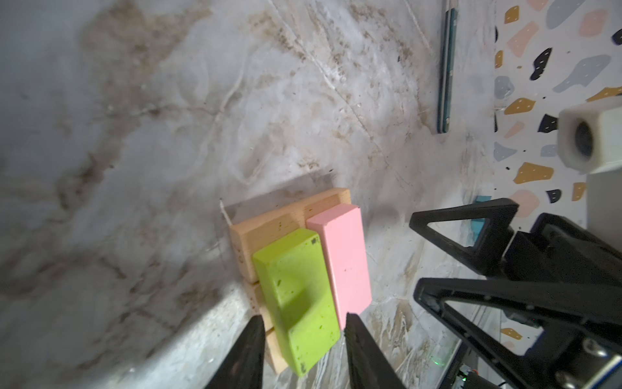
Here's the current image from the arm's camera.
The approach depth from the fingertips to the pink bar located at (x=343, y=260) is about 3.1 centimeters.
To be in line with the pink bar located at (x=343, y=260), the fingertips should slide 2.1 centimeters right.
The gap from the gripper tips to the lime bar located at (x=295, y=295) is around 1.4 centimeters.
